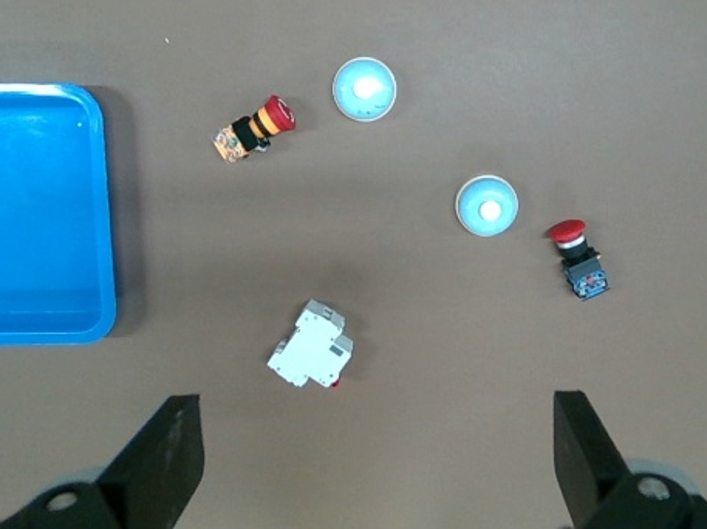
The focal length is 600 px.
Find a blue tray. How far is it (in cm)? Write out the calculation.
Pixel: (16, 260)
Endpoints: (17, 85), (17, 344)
Apparent span = 344 - 85 = 259 px
True span ≈ 26.2 cm
Depth = focal length * true span / apparent span = 600 * 26.2 / 259 = 60.7 cm
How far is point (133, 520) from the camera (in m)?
0.11
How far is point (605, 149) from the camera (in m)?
0.62
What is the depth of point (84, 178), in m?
0.62
